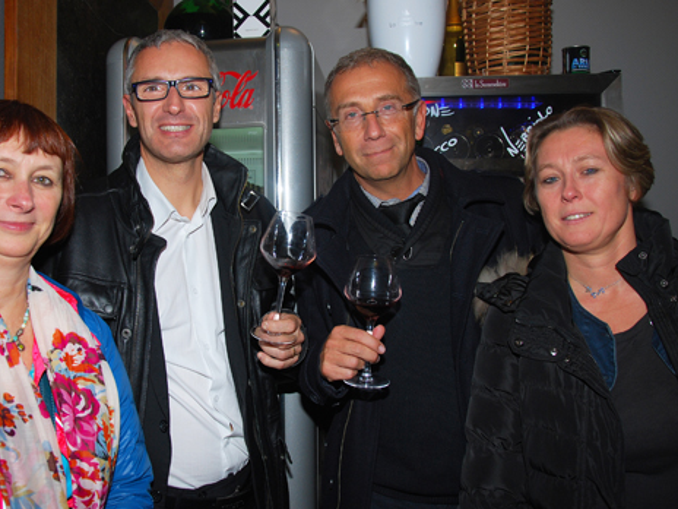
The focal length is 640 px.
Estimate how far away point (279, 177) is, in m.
1.170
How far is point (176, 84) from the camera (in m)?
0.932
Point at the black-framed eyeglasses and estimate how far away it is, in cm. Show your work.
Pixel: (360, 117)
Edges: (328, 125), (421, 100)
Apparent size = √((421 − 328)² + (125 − 100)²) = 96 px
Physical size ≈ 14.8 cm
Distance from the camera = focal length × physical size ÷ apparent size = 640 × 14.8 ÷ 96 = 98.7 cm
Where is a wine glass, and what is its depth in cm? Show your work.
Pixel: (371, 304)
Edges: (367, 389), (374, 256)
Apparent size = √((374 − 367)² + (389 − 256)²) = 133 px
Physical size ≈ 17.2 cm
Distance from the camera = focal length × physical size ÷ apparent size = 640 × 17.2 ÷ 133 = 82.8 cm
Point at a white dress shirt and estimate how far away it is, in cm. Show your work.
Pixel: (195, 342)
Edges: (142, 164), (209, 483)
Apparent size = √((209 − 142)² + (483 − 164)²) = 326 px
Physical size ≈ 45.5 cm
Distance from the camera = focal length × physical size ÷ apparent size = 640 × 45.5 ÷ 326 = 89.3 cm
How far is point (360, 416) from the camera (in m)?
0.916
